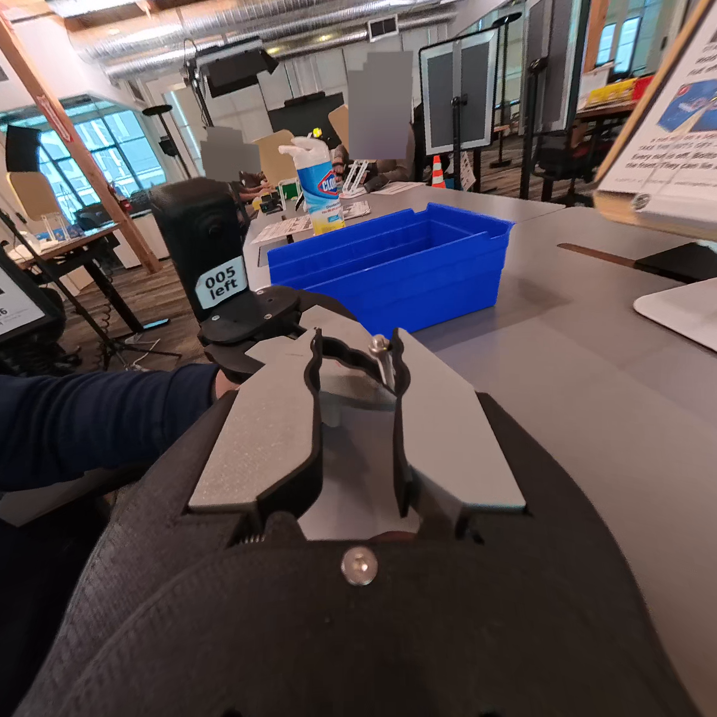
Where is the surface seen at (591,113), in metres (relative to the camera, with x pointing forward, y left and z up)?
(2.133, -1.654, 1.736)

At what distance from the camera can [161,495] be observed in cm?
6.4

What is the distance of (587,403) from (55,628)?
19.07 inches

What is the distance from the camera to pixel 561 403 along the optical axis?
25.2cm

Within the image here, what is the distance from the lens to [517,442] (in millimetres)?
77

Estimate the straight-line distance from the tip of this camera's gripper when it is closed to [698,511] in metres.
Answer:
0.222

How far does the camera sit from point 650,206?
0.235 metres

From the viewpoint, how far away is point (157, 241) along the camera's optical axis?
4.832 meters

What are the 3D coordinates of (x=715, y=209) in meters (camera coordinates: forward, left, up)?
(0.202, -0.240, 0.100)

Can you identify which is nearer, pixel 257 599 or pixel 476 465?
pixel 257 599

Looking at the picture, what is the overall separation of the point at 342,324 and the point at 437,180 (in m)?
3.533

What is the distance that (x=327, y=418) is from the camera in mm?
199

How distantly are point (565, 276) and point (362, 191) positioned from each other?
1292 millimetres

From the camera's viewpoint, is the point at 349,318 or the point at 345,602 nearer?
the point at 345,602

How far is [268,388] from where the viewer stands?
95mm

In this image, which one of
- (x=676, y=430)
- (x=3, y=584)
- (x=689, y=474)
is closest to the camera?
(x=689, y=474)

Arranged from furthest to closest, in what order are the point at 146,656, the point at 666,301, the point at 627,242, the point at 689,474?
the point at 627,242 > the point at 666,301 > the point at 689,474 > the point at 146,656

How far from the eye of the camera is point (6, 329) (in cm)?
62.8

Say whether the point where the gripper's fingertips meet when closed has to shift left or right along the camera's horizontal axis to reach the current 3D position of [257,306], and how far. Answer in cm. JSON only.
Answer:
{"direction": "left", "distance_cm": 7.4}

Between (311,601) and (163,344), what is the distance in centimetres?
285.0

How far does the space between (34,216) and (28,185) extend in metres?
0.163

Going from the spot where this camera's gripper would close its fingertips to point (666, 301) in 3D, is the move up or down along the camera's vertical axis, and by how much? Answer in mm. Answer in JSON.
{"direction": "up", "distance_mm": 46}

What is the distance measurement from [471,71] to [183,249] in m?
1.312

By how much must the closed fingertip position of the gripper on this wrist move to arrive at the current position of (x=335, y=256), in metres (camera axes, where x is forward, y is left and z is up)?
(0.348, 0.038, 0.155)

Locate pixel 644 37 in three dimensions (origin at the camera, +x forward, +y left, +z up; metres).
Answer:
(4.807, -4.574, 5.123)

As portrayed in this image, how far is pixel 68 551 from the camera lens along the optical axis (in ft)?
1.073
